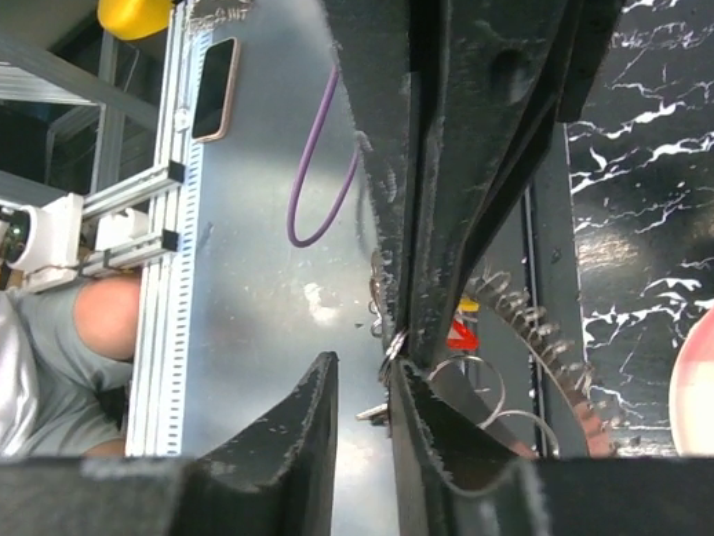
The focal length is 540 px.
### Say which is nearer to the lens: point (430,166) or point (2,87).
Point (430,166).

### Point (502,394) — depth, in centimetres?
About 41.8 cm.

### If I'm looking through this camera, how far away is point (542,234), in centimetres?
About 46.5 cm.

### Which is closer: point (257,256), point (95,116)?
Point (257,256).

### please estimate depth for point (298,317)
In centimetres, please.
About 61.2 cm.

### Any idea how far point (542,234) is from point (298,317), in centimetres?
About 28.3 cm.

